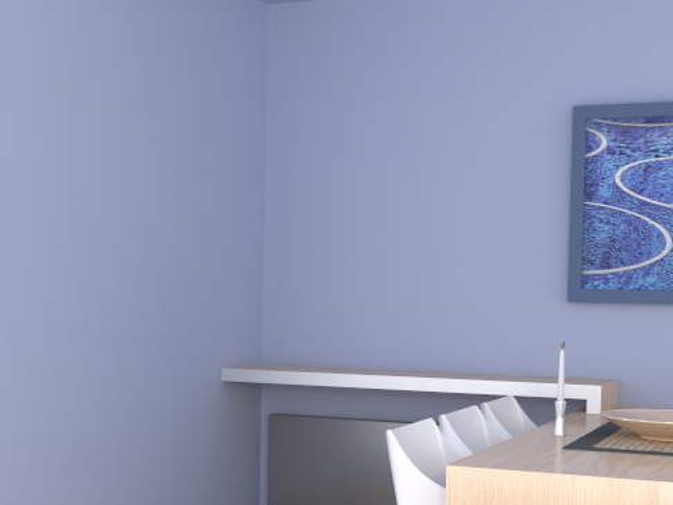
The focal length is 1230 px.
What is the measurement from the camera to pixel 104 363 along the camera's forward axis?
16.3ft

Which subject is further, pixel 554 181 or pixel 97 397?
pixel 554 181

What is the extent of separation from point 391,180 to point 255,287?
2.89ft

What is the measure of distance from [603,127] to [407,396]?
1.58m

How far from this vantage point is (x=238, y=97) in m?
6.13

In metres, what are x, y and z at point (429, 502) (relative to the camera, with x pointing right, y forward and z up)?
(0.29, 3.75, -0.77)

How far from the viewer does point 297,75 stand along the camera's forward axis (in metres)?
6.37

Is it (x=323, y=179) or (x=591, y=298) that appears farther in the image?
(x=323, y=179)

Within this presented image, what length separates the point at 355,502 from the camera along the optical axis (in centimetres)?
607

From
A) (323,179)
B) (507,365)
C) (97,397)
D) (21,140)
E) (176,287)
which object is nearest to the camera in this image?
(21,140)

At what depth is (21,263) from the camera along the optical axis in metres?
4.47

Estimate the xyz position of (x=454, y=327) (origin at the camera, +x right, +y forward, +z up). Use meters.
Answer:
(0.58, 6.00, -0.37)

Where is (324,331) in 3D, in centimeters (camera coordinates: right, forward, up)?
(-6, 626, -40)

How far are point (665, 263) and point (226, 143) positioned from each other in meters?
2.13

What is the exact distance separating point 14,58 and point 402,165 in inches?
89.1

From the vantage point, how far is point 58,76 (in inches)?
185

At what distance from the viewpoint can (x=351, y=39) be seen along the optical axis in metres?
6.27

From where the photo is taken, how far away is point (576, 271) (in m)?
5.73

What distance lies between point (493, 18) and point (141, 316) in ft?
7.31

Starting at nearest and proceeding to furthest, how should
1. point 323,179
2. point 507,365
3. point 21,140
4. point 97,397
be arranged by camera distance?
point 21,140 < point 97,397 < point 507,365 < point 323,179

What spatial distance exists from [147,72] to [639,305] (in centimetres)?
245

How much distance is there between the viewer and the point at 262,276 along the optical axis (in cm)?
639

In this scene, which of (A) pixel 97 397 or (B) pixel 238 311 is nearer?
(A) pixel 97 397
